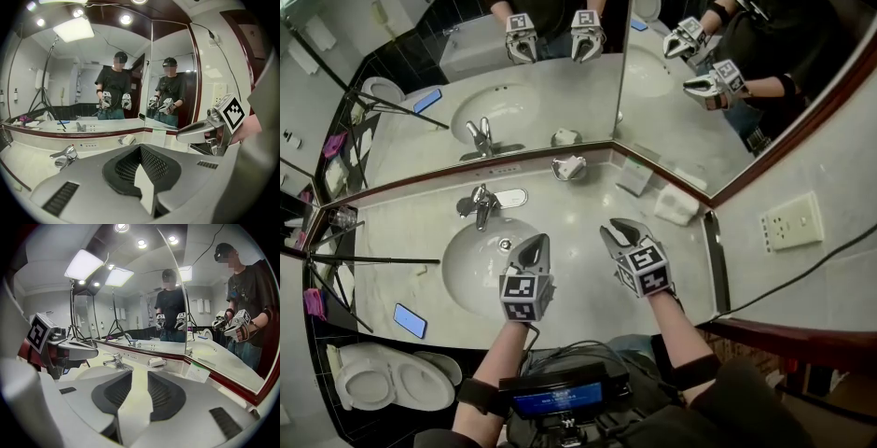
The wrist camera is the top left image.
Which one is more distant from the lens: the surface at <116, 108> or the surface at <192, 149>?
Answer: surface at <116, 108>
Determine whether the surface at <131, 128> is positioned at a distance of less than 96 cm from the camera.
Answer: Yes
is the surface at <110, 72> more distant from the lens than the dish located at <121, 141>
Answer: Yes
